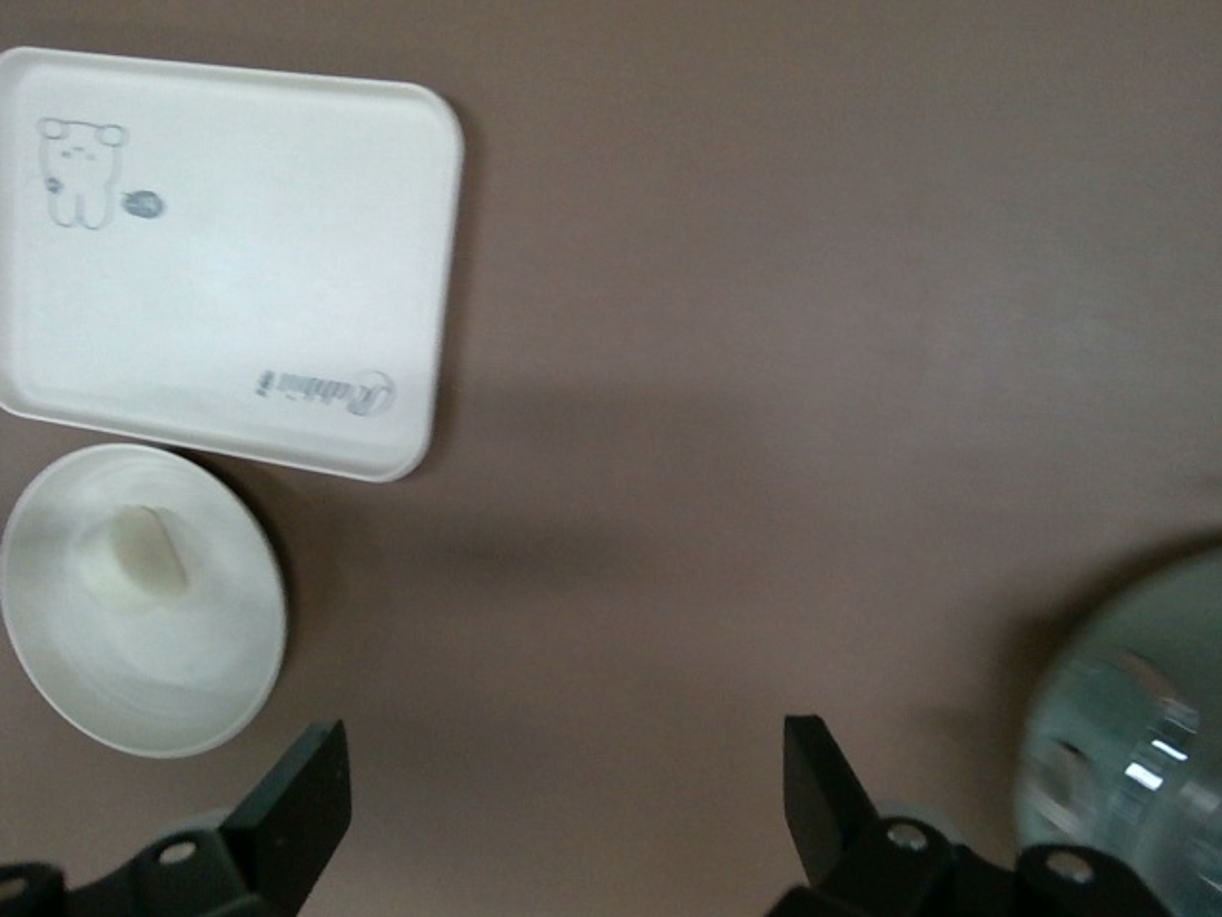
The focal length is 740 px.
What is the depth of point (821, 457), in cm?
39.2
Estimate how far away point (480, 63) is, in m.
0.40
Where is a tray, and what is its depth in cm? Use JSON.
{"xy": [226, 237], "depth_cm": 43.3}
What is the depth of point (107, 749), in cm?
50.1
